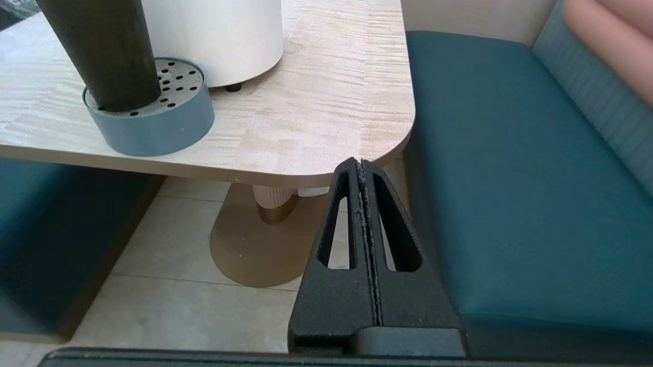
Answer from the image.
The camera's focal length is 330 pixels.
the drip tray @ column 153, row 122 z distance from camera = 12.3 in.
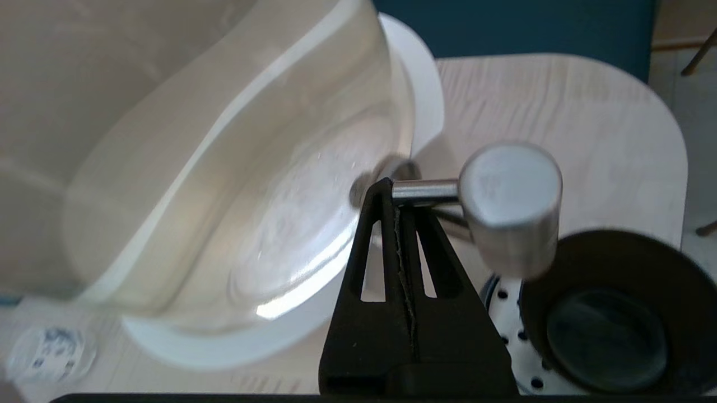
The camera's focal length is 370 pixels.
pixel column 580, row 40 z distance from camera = 30.7 in.
